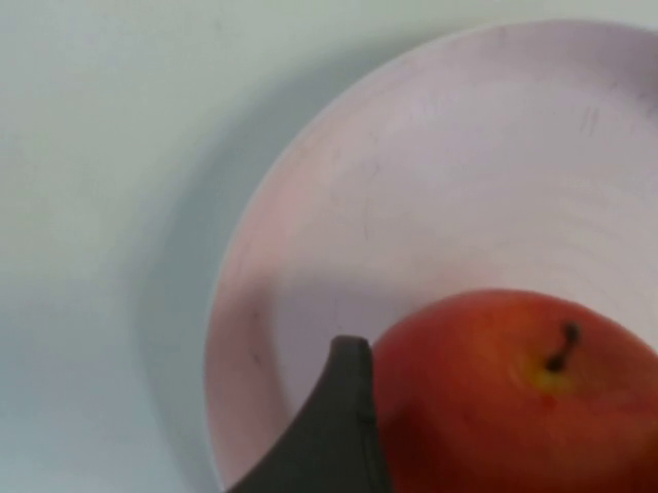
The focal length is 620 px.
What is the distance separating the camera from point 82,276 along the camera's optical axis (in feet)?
0.62

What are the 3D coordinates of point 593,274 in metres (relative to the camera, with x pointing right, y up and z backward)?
(0.078, -0.004, -0.183)

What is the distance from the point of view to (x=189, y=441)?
7.66 inches

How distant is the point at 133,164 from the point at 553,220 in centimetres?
12.4

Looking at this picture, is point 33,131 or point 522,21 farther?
point 33,131

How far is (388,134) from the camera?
0.574 ft

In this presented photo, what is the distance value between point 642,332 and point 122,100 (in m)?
0.17

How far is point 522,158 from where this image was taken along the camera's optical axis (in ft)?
0.58

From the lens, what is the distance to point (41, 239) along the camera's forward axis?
0.19m

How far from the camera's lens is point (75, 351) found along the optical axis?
19.3 centimetres

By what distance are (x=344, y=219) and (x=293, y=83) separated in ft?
0.14

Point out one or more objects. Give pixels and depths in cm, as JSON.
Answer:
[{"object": "pink plate", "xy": [411, 185], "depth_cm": 18.0}]

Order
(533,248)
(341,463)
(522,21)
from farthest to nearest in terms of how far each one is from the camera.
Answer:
(533,248) > (522,21) > (341,463)

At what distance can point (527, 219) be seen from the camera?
0.18 meters

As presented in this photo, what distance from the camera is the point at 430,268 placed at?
0.18 metres

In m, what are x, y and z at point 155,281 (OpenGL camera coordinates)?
(-0.052, -0.007, -0.190)

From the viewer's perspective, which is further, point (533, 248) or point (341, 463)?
point (533, 248)

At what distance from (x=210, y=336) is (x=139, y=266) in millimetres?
33
